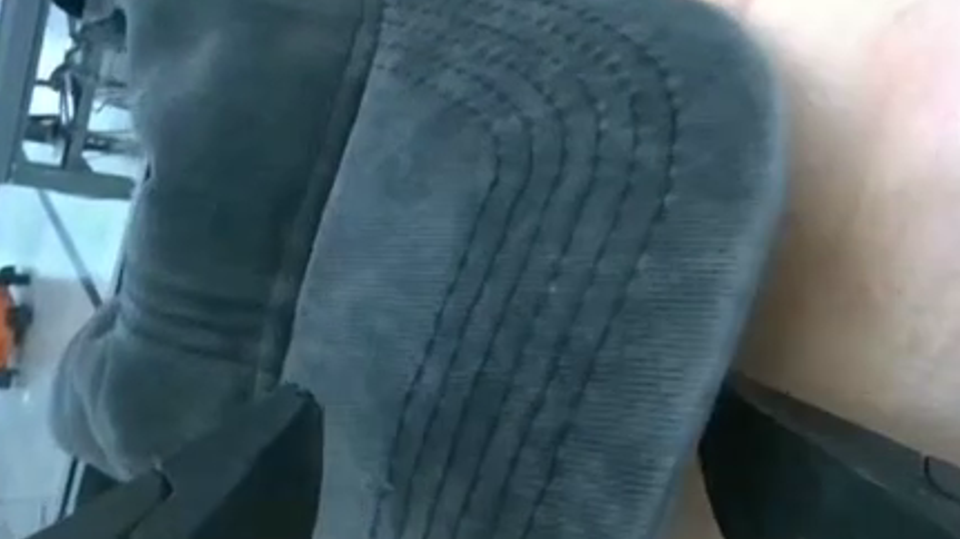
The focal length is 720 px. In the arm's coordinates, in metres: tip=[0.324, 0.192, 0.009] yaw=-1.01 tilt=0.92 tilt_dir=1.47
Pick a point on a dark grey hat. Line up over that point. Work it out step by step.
Dark grey hat: at (475, 239)
Where the gripper would land: (502, 393)
Error right in the image ≈ 0.000 m
Error up in the image ≈ 0.024 m
Image right, in the arm's axes = (cos(yaw), sin(yaw)) = (cos(-1.01), sin(-1.01)) = (0.532, -0.847)
Image up, in the arm's axes = (-sin(yaw), cos(yaw)) = (0.847, 0.532)
Move = error right * image right + error up * image up = 0.000 * (0.532, -0.847) + 0.024 * (0.847, 0.532) = (0.020, 0.013) m
Target = tip + move = (0.324, 0.192) + (0.020, 0.013) = (0.344, 0.205) m
Distance to move = sqrt(0.020^2 + 0.013^2) = 0.024 m
Lined up already (within 0.02 m)? 0.024 >= 0.02, so no
